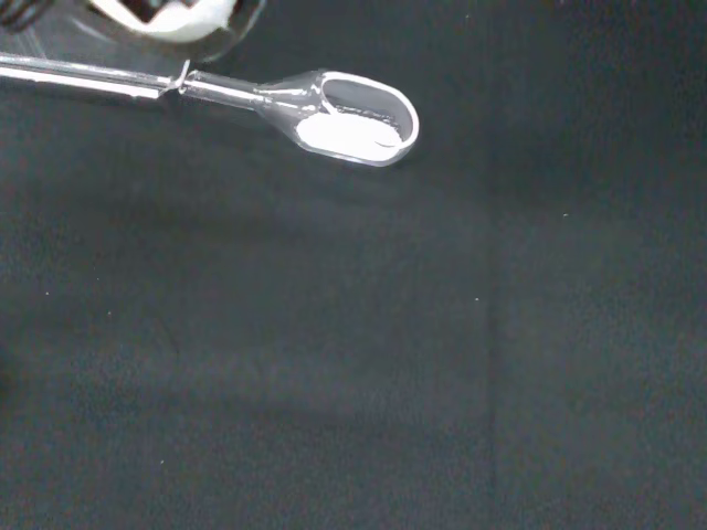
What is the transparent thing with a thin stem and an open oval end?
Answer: It looks like a clear scoop or funnel-like piece of labware.
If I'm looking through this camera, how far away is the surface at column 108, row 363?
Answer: The camera depth at the surface at column 108, row 363 is 0.251 metres.
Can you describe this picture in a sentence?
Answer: A clear glass or plastic piece with a long stem and a wide, scooped end holding something white sits near the top left over a plain dark surface, with part of a rounded clear object at the top edge.
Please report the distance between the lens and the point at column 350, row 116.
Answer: Looking through the camera, the point at column 350, row 116 is about 0.295 metres away.
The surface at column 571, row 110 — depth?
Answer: Looking through the camera, the surface at column 571, row 110 is about 0.326 metres away.
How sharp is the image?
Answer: Somewhat soft and grainy
